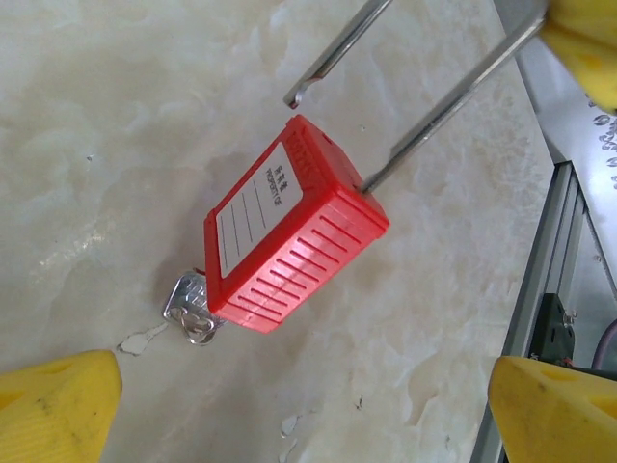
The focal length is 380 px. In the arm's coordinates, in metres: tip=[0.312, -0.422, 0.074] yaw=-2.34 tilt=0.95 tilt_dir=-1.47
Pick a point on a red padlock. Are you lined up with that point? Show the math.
Red padlock: pixel (289, 231)
Going straight down, the gripper lands at: (201, 356)
Offset right in the image ≈ -0.014 m (as if seen from straight overhead; perspective puts the point's pixel right of the landing spot)
Offset up in the image ≈ 0.031 m
Image right, in the arm's axes = (cos(yaw), sin(yaw)) = (cos(-2.34), sin(-2.34)) = (-0.696, -0.718)
Image up, in the arm's axes = (-sin(yaw), cos(yaw)) = (0.718, -0.696)
Move = offset right × image right + offset up × image up = -0.014 × (-0.696, -0.718) + 0.031 × (0.718, -0.696) = (0.032, -0.012) m
New position = tip + move = (0.312, -0.422) + (0.032, -0.012) = (0.344, -0.434) m
Distance to move = √(0.032² + (-0.012)²) = 0.034 m
Lined up (within 0.02 m)? 0.034 ≥ 0.02, so no
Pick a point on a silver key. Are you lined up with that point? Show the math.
Silver key: pixel (193, 308)
Going straight down, the gripper lands at: (201, 356)
Offset right in the image ≈ -0.006 m
Offset up in the image ≈ 0.016 m
Image right, in the arm's axes = (cos(yaw), sin(yaw)) = (cos(-2.34), sin(-2.34)) = (-0.696, -0.718)
Image up, in the arm's axes = (-sin(yaw), cos(yaw)) = (0.718, -0.696)
Move = offset right × image right + offset up × image up = -0.006 × (-0.696, -0.718) + 0.016 × (0.718, -0.696) = (0.016, -0.007) m
New position = tip + move = (0.312, -0.422) + (0.016, -0.007) = (0.328, -0.429) m
Distance to move = √(0.016² + (-0.007)²) = 0.017 m
Lined up (within 0.02 m)? 0.017 < 0.02, so yes
